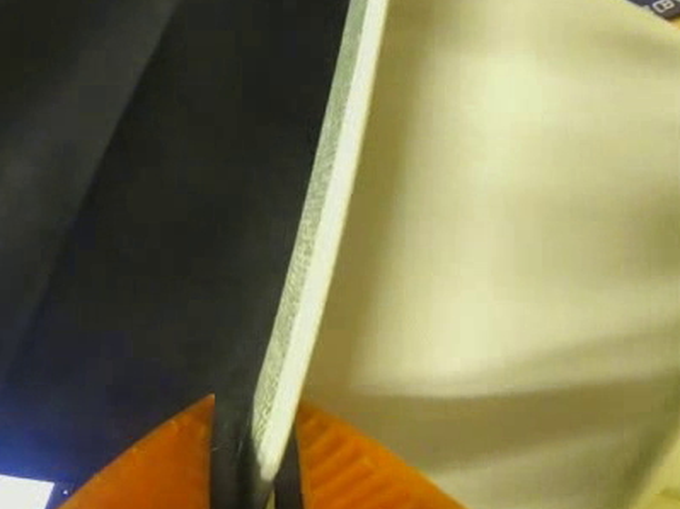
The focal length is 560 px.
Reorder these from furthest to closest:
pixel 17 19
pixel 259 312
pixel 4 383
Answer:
pixel 259 312, pixel 4 383, pixel 17 19

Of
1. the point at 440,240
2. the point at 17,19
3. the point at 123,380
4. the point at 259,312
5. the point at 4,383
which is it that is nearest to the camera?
the point at 440,240

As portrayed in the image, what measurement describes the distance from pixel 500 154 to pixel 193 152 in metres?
0.649

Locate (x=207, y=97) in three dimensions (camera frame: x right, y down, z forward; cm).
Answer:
(-18.5, -25.2, 74.2)

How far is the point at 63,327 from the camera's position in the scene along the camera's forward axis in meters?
0.696

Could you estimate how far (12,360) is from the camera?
66.3 centimetres

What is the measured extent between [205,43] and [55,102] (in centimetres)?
23.7

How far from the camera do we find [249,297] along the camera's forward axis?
2.753ft

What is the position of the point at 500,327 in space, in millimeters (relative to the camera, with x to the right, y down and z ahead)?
(52, 28, 175)

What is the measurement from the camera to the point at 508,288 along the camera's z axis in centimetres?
17.3

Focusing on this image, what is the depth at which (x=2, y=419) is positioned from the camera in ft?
2.183

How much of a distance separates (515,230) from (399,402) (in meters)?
0.070

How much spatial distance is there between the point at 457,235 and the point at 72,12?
0.692 meters

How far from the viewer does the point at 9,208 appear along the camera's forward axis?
2.058 feet

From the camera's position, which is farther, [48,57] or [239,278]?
[239,278]

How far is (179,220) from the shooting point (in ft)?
2.486

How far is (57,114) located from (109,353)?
388 millimetres

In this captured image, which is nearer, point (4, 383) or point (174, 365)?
point (4, 383)

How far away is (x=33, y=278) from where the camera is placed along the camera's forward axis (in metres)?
0.661

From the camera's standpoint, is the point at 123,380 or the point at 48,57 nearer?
the point at 48,57

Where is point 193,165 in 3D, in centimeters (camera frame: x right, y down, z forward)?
(-20.4, -14.0, 75.3)

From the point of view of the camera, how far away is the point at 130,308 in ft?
2.437

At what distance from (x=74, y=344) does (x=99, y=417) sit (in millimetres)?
142
